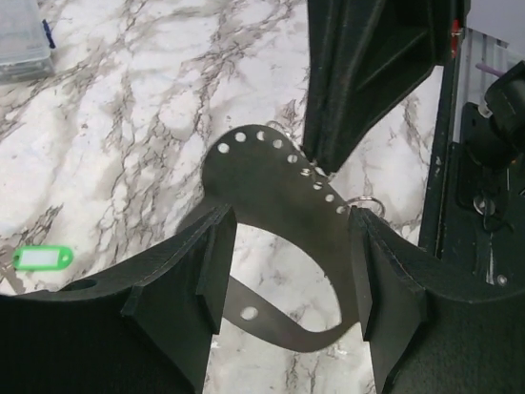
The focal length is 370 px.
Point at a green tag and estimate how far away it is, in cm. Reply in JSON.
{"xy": [29, 258], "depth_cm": 34.2}
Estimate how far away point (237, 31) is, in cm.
57.8
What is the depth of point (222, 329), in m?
0.348
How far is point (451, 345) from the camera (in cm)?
5.4
